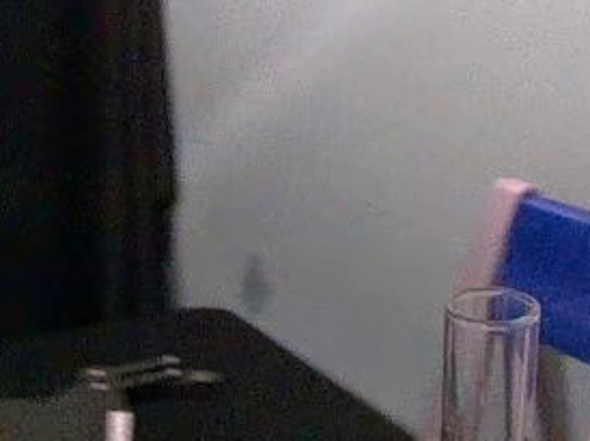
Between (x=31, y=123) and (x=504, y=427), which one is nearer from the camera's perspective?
(x=504, y=427)

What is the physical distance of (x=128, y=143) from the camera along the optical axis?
1.048 m

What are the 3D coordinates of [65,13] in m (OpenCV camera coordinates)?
(-0.251, -0.232, 1.000)

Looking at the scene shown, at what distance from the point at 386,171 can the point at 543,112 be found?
189 millimetres

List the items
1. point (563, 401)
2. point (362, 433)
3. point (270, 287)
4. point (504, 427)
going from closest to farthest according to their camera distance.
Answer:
point (504, 427) < point (563, 401) < point (362, 433) < point (270, 287)

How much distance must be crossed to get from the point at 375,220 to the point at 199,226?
1.202ft

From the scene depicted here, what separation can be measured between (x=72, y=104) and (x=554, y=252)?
2.450 feet

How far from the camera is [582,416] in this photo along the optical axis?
1.784 feet

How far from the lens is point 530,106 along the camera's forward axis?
55.2 cm

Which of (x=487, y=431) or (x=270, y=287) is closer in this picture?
(x=487, y=431)

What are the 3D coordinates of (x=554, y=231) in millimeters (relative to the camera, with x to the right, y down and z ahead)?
(128, 5, 406)

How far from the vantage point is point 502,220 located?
1.410ft

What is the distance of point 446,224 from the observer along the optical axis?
2.131 feet

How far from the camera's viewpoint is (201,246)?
1.053m

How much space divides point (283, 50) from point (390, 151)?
0.186 metres

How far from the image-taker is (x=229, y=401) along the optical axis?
0.789 m

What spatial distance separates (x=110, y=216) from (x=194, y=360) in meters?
0.267

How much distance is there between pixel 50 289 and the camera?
3.510 feet

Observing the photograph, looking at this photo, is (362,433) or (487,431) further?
(362,433)

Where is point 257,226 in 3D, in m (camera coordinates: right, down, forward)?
(-0.036, 0.006, 0.920)

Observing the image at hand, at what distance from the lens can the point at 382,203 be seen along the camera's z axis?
0.719 metres

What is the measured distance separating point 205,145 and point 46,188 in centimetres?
19.2

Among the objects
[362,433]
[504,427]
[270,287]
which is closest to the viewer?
[504,427]
